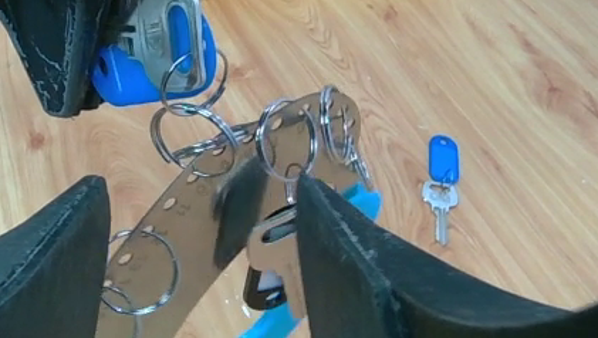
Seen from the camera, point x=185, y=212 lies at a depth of 164 millimeters.
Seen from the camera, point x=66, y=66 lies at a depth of 147 millimeters.
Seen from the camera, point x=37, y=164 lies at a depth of 419 millimeters.
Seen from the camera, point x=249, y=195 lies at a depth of 174 millimeters.
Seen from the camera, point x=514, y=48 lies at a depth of 597 millimeters.
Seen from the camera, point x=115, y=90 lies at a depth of 149 millimeters.
